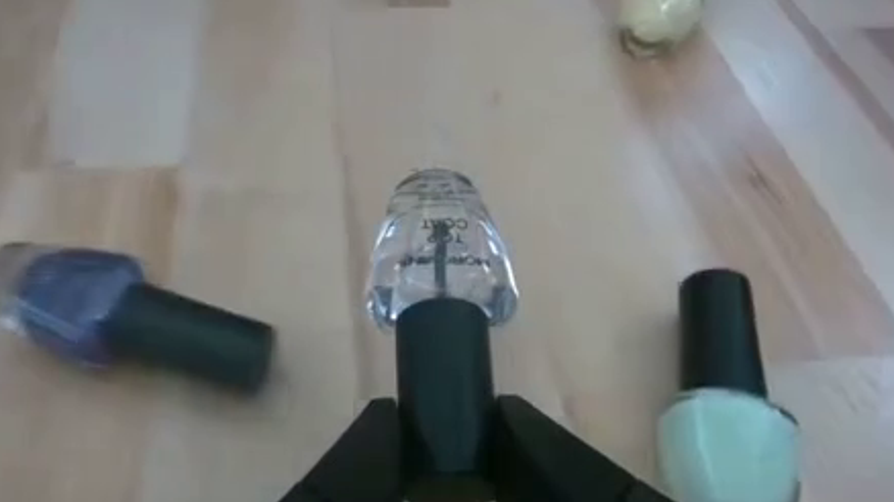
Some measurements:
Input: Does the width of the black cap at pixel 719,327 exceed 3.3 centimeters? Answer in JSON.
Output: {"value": false}
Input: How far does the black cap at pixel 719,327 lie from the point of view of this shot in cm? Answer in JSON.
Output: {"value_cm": 14.2}
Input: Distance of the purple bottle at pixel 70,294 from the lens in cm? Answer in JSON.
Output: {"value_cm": 13.7}
